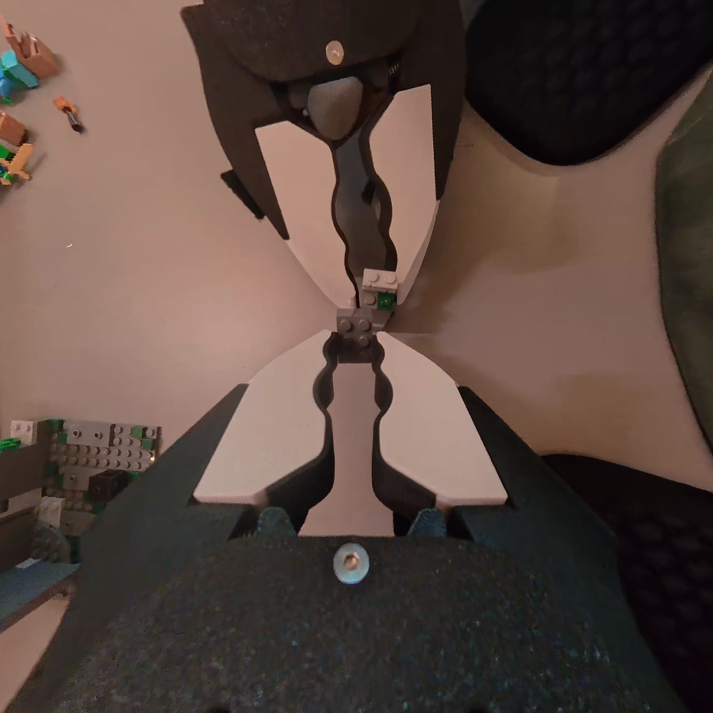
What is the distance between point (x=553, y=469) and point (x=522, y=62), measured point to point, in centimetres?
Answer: around 25.3 centimetres
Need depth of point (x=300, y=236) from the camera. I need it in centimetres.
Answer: around 13.4 centimetres
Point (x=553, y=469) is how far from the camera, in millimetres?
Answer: around 183 millimetres
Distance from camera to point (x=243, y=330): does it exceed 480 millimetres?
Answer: nope
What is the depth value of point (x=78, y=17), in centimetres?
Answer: around 23.3 centimetres
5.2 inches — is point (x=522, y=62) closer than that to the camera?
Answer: nope
